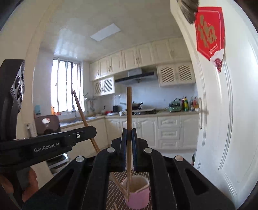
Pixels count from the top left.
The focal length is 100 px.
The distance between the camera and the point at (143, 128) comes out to 1.8 metres.
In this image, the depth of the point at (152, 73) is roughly 1.7 metres.
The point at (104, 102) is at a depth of 2.8 metres.
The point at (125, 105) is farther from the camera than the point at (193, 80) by 0.9 metres.
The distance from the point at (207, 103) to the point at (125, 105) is 2.0 metres.
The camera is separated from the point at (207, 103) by 0.5 metres.
